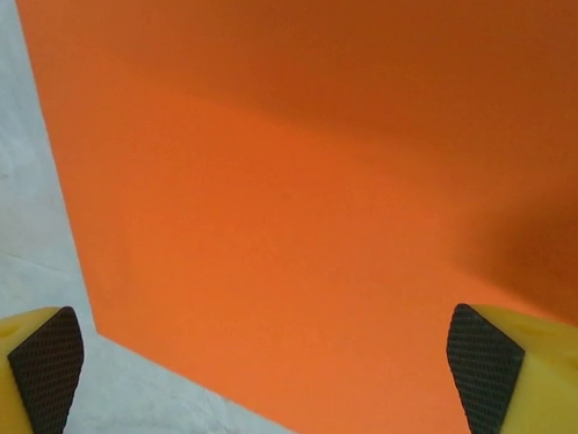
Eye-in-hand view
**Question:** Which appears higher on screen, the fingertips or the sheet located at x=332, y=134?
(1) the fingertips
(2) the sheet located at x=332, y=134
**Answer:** 2

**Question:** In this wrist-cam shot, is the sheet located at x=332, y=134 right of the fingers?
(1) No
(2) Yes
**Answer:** 2

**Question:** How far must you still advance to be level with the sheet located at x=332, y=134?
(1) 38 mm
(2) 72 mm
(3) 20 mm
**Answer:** 1

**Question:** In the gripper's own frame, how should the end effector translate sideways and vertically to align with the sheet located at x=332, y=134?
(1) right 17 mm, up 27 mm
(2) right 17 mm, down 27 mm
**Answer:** 1

